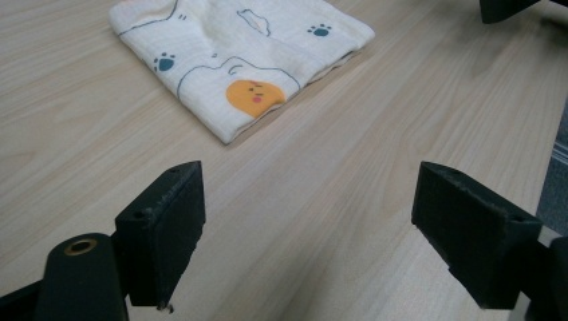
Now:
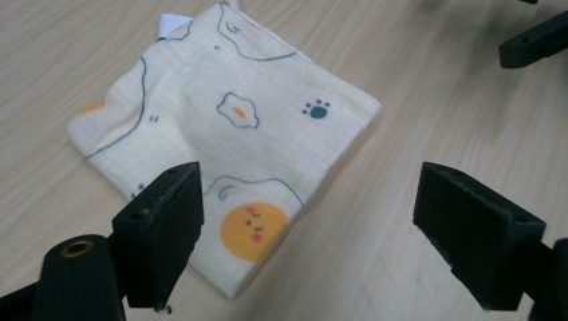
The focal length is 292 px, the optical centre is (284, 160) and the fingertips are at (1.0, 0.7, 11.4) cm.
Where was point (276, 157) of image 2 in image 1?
[281, 52]
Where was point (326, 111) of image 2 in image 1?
[327, 32]
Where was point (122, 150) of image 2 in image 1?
[153, 30]
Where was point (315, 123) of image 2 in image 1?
[317, 38]
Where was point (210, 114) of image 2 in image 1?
[231, 14]
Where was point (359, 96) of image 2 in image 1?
[356, 24]
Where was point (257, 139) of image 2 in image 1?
[268, 41]
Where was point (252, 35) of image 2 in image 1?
out of view
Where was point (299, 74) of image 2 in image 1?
[308, 5]
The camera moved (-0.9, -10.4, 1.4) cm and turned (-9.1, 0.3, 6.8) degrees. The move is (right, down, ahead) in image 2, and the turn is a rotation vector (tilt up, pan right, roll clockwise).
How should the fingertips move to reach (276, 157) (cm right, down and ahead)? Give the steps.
Same point in image 1: (281, 52)
Lens distortion: small
Corrected for the turn = (281, 52) rotated by (9.1, -0.3, -6.8) degrees = (263, -3)
Shift in y = -3 − 157 = -160 px
Pixels from centre = -3 − 160 = -163 px
Depth = (focal length × move down − pixels from centre × move ahead) / shift = (292 × (-10.4) − (-163) × 1.4) / (-160) = (-3036.8 − (-228.2)) / (-160) = -2808.6 / (-160) = 17.6 cm
Right of the camera = (x − centre x) × depth / focal length = (276 − 284) × 17.6 / 292 = -0.5 cm
Down from the camera = (y − centre y) × depth / focal length = (157 − 160) × 17.6 / 292 = -0.2 cm
Offset = (right, down, depth) − fingertips = (-0.5, -0.2, 17.6) − (1.0, 0.7, 11.4) = (-1.5, -0.9, 6.2) cm
Between the fingers? no
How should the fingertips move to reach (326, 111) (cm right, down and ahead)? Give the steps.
Same point in image 1: (327, 32)
Lens distortion: small
Corrected for the turn = (327, 32) rotated by (9.1, -0.3, -6.8) degrees = (310, -32)
Shift in y = -32 − 111 = -143 px
Pixels from centre = -32 − 160 = -192 px
Depth = (focal length × move down − pixels from centre × move ahead) / shift = (292 × (-10.4) − (-192) × 1.4) / (-143) = (-3036.8 − (-268.8)) / (-143) = -2768 / (-143) = 19.4 cm
Right of the camera = (x − centre x) × depth / focal length = (326 − 284) × 19.4 / 292 = 2.8 cm
Down from the camera = (y − centre y) × depth / focal length = (111 − 160) × 19.4 / 292 = -3.3 cm
Offset = (right, down, depth) − fingertips = (2.8, -3.3, 19.4) − (1.0, 0.7, 11.4) = (1.8, -4.0, 8.0) cm
Between the fingers? no
